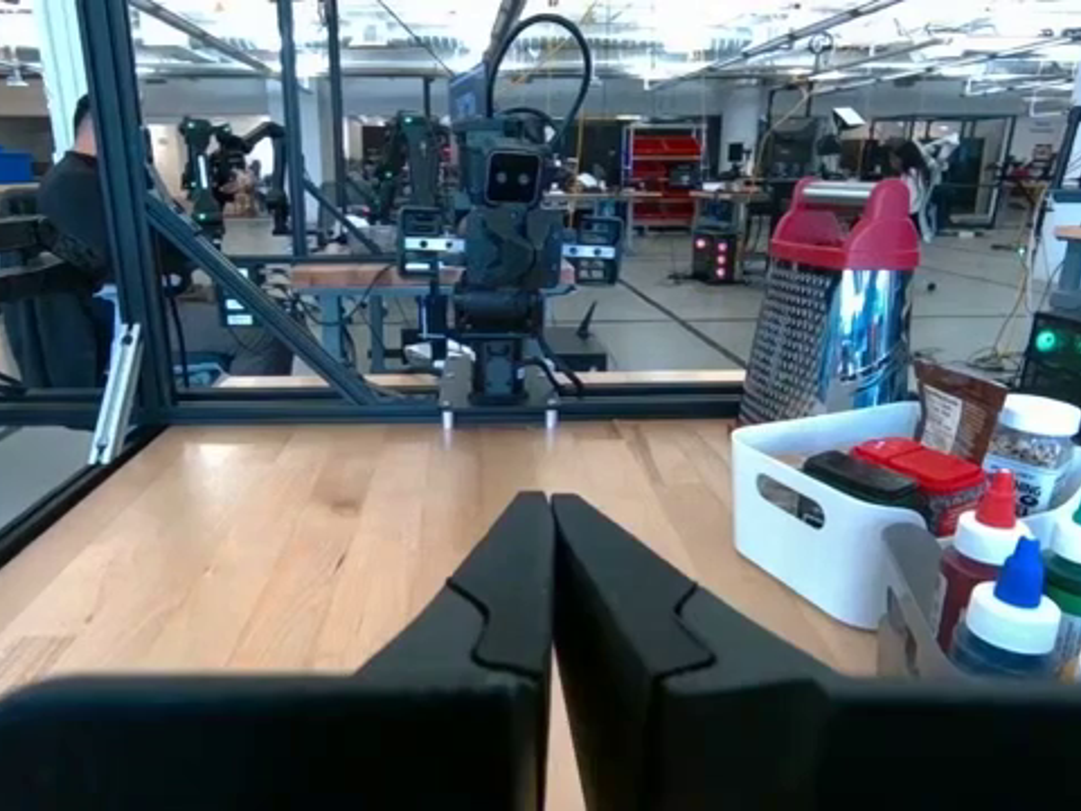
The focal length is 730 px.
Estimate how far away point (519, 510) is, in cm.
9.9
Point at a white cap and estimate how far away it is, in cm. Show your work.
Location: (1037, 415)
Opposite edges: (1003, 406), (1080, 425)
Size in pixels = sqrt((1080 - 1003)^2 + (425 - 406)^2) = 79 px
Real size: about 4.5 cm
Depth = focal length * real size / size in pixels = 730 * 4.5 / 79 = 41.6 cm
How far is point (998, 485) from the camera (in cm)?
32.0
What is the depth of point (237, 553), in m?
0.51
